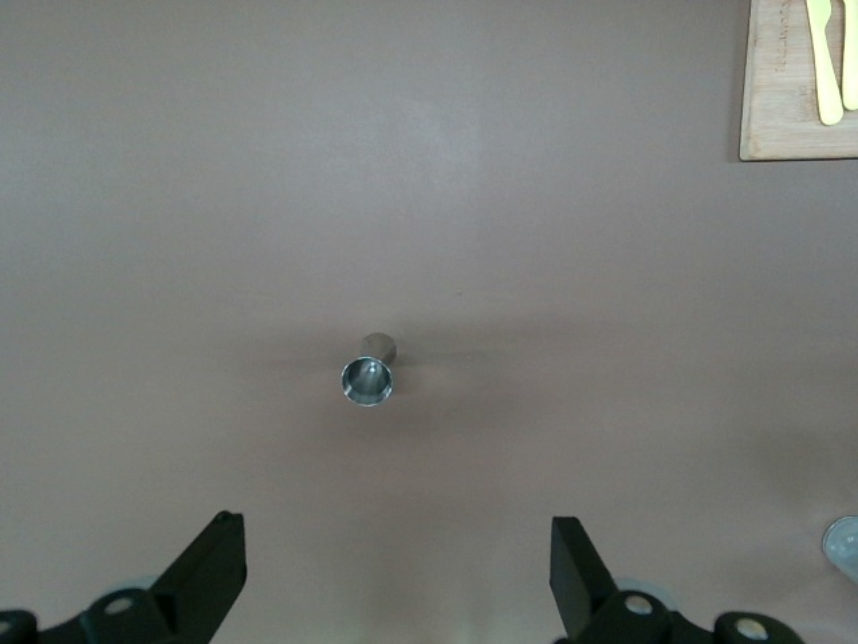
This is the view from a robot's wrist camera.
> Looking at the metal jigger at (368, 379), how wide is it in cm? Just the number.
4.2
> Work out how far the metal jigger at (368, 379) is from the camera's viewpoint. Give it in cm. Just the number.
50.0
